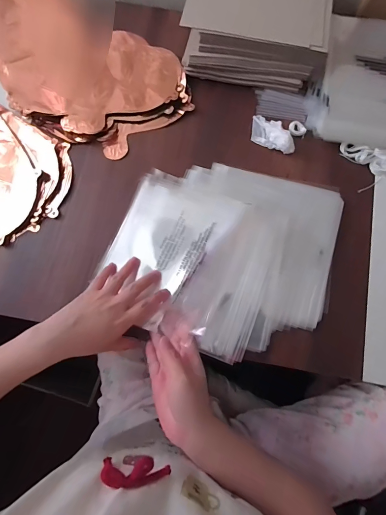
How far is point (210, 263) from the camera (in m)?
0.405
